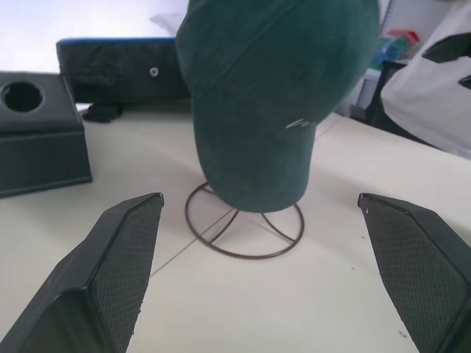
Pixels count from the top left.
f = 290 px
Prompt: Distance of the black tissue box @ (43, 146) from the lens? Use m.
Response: 0.339 m

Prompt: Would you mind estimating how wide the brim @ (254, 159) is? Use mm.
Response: 119 mm

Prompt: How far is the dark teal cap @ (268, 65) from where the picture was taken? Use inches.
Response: 7.6 in

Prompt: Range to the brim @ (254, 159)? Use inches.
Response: 10.0 in

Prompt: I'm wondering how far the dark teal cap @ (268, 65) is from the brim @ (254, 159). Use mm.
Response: 85 mm

